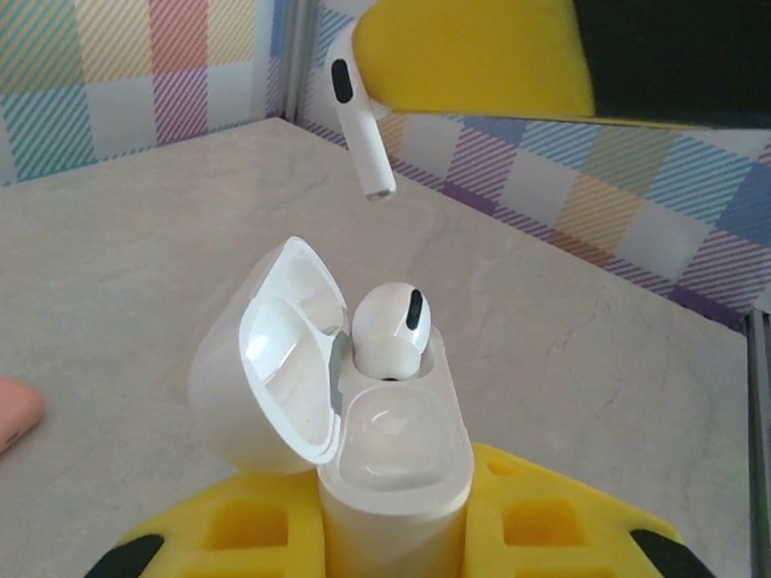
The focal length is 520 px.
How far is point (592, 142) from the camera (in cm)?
67.4
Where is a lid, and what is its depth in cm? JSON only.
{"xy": [285, 372], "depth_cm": 7.3}
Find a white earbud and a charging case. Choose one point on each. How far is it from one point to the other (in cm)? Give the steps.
White earbud: at (355, 110), depth: about 9.0 cm
Charging case: at (395, 479), depth: about 6.7 cm
Gap across the image: about 5.5 cm
Depth gap = 9.0 - 6.7 = 2.3 cm
Total distance = sqrt(gap across the image^2 + depth gap^2) = sqrt(5.5^2 + 2.3^2) = 6.0 cm
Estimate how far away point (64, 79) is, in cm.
54.3
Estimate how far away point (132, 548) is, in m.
0.059
